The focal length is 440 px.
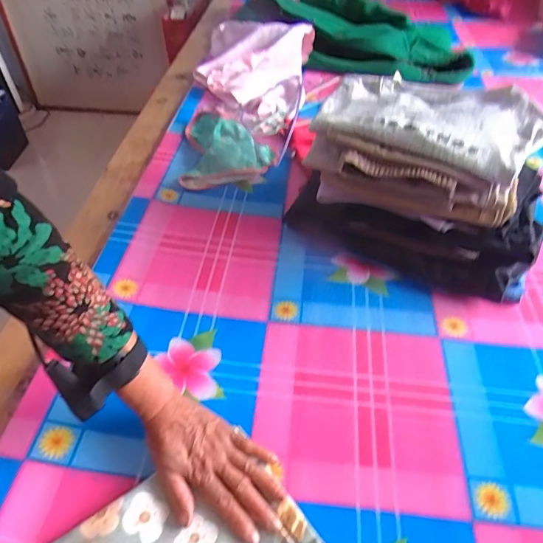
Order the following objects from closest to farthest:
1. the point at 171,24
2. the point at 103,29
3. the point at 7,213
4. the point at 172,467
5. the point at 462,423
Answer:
the point at 7,213
the point at 172,467
the point at 462,423
the point at 171,24
the point at 103,29

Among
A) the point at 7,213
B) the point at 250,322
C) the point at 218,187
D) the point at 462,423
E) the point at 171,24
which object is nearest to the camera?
the point at 7,213

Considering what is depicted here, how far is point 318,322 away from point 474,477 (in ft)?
0.890

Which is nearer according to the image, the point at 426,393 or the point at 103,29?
the point at 426,393

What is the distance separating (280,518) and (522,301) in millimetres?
471

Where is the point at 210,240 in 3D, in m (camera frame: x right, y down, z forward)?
(-0.105, -0.053, 0.768)

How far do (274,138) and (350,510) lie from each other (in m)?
0.797

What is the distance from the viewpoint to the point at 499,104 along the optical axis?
24.42 inches

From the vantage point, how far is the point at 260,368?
1.975 feet

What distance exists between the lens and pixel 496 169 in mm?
551

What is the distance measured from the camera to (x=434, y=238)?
2.166ft

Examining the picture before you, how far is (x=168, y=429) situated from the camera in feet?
1.614

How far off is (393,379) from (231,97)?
819 millimetres

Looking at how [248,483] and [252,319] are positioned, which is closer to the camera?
[248,483]

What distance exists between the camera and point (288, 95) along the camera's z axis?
3.980 feet

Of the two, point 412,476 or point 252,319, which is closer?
point 412,476

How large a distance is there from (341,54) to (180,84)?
1.612 ft

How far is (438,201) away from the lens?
23.76 inches

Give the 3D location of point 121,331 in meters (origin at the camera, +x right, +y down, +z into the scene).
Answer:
(-0.153, 0.061, 0.453)

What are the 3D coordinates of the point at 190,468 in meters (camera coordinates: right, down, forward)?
(-0.088, 0.215, 0.483)

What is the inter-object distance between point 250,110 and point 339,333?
0.689 m

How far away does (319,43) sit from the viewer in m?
1.454

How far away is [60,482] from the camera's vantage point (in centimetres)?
48.2
